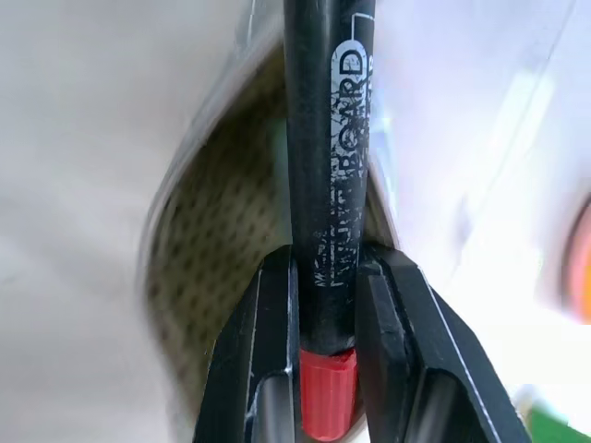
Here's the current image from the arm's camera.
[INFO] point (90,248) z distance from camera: 153 millimetres
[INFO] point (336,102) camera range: 67 millimetres
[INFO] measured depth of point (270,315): 65 millimetres
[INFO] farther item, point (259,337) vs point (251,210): point (251,210)
